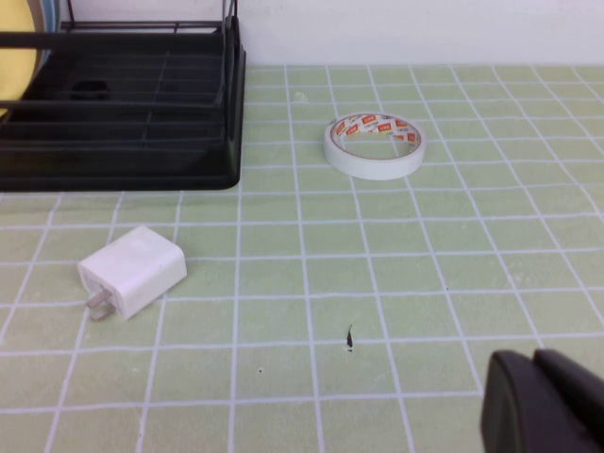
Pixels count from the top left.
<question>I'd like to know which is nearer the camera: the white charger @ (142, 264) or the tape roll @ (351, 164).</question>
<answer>white charger</answer>
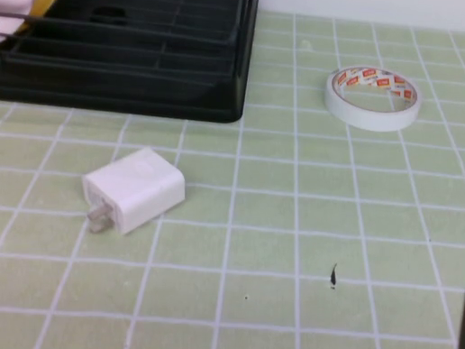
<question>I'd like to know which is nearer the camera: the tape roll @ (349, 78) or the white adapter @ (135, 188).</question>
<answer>white adapter</answer>
